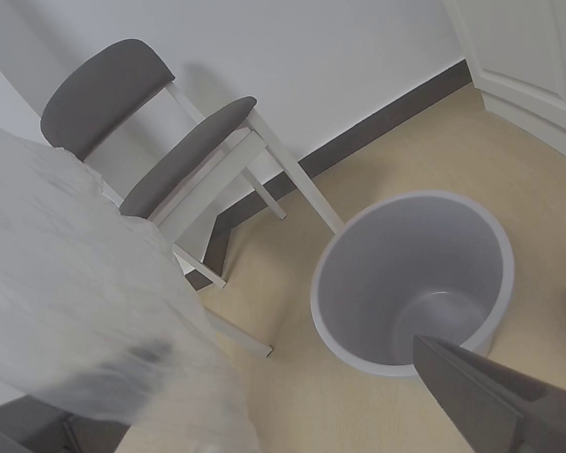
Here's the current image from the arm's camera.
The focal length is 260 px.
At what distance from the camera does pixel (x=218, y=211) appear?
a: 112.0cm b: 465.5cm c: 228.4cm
a
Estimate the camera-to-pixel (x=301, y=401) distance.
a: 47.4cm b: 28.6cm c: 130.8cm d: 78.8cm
a
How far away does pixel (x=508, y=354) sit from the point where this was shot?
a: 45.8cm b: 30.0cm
b
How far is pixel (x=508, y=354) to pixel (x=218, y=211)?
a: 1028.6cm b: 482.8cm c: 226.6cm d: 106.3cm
d
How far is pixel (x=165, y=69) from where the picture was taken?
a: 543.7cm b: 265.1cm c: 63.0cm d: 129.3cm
c
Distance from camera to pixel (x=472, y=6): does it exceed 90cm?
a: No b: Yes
a
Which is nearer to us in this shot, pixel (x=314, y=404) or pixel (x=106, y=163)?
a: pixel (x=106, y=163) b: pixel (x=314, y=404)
b
